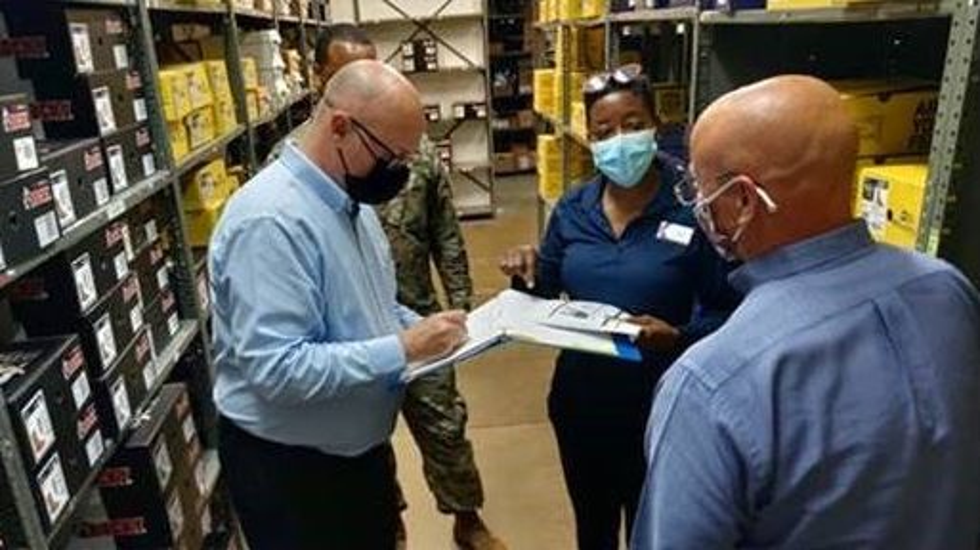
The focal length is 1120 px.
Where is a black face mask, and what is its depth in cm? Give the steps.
Location: (377, 176)
Edges: (352, 119), (386, 201)
Apparent span = sqrt((386 - 352)^2 + (201 - 119)^2) = 89 px
Physical span: about 16.9 cm
Depth = focal length * physical span / apparent span = 1120 * 16.9 / 89 = 212.7 cm
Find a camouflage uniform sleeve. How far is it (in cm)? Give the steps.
Location: (449, 243)
Edges: (436, 161), (461, 308)
Apparent span = sqrt((461 - 436)^2 + (308 - 161)^2) = 149 px
Physical span: about 41.4 cm
Depth = focal length * physical span / apparent span = 1120 * 41.4 / 149 = 311.2 cm
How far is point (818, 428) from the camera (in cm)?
146.4
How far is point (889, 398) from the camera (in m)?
1.467
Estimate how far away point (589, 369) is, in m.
2.456
